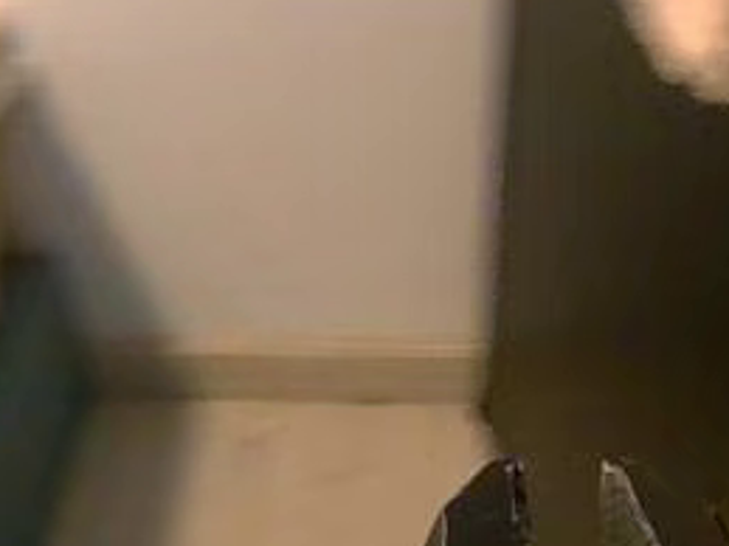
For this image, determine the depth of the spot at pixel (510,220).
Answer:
101 cm.
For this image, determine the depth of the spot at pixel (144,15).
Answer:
100 cm.
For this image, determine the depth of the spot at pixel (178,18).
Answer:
100 cm.
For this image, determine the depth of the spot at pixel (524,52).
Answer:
89 cm.
